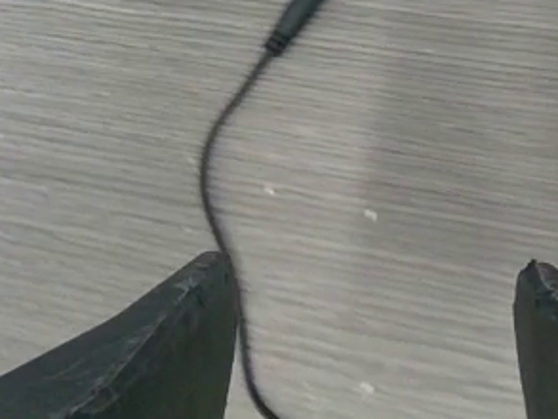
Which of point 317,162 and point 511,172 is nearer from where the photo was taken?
point 511,172

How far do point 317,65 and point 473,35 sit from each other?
0.050m

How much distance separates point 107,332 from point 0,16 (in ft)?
0.709

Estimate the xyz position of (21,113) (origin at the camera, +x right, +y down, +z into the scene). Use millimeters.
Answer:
(-88, -34, 298)

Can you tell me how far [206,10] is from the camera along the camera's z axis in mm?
268

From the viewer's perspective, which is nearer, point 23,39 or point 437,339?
point 437,339

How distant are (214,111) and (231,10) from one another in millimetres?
33

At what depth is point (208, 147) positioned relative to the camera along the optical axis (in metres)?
0.272

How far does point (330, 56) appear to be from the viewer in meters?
0.255

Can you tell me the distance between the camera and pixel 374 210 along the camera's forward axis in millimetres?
257

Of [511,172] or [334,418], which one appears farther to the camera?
[334,418]

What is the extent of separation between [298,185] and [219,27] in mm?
57

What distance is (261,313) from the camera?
0.275 metres

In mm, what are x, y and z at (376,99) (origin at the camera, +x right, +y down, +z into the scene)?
(30, -34, 252)

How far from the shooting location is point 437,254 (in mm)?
251

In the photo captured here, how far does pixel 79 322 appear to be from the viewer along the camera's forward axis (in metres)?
0.301

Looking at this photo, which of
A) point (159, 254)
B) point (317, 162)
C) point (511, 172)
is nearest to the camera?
point (511, 172)

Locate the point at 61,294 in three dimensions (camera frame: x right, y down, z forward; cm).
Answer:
(-7.4, 2.9, 30.2)

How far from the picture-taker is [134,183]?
0.938 feet

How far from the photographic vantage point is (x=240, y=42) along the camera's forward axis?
0.870 feet

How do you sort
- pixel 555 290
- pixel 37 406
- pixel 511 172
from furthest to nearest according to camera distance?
pixel 511 172 → pixel 555 290 → pixel 37 406

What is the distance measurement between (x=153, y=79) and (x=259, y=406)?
114mm

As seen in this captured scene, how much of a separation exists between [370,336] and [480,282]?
0.040 m
